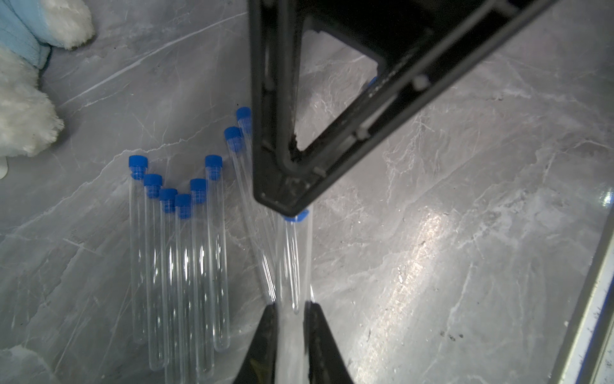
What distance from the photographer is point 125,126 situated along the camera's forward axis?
0.23 meters

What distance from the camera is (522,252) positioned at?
178 mm

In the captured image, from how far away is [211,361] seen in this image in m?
0.18

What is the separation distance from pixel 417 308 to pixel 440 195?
93 mm

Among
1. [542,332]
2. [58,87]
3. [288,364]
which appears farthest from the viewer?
[58,87]

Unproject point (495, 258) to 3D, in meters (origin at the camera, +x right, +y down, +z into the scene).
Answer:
(0.163, 0.052, 0.179)

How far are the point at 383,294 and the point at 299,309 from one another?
2.81 inches

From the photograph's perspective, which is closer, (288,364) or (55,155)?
(288,364)

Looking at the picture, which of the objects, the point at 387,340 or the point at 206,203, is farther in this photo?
the point at 206,203

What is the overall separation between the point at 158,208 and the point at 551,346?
0.35m

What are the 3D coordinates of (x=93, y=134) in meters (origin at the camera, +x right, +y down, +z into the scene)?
(-0.224, -0.058, 0.232)

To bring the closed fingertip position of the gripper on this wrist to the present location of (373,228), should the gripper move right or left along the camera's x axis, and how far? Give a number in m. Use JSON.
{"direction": "right", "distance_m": 0.065}

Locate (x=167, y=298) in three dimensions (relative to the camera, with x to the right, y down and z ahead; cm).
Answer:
(-12.0, 9.0, 19.4)

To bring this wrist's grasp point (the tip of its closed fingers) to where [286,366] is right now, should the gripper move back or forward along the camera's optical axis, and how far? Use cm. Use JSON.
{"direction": "back", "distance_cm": 3.3}

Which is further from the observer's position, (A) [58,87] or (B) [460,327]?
(A) [58,87]

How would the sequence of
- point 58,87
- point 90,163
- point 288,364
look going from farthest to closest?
point 58,87 → point 90,163 → point 288,364

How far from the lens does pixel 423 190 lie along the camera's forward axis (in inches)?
7.59

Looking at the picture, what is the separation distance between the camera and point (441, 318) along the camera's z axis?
17.4 cm

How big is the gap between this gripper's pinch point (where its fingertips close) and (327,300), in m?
0.10

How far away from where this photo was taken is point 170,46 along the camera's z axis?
0.806 ft

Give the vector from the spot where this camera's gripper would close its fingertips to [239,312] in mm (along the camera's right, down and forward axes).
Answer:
(-53, 48, 91)

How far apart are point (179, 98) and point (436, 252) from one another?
0.946 ft

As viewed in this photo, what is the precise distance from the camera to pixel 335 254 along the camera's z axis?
189mm

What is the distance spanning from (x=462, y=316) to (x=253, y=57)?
225mm

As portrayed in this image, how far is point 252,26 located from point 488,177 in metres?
0.23

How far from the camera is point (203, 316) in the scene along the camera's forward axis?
0.19 m

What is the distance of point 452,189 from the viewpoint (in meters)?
0.19
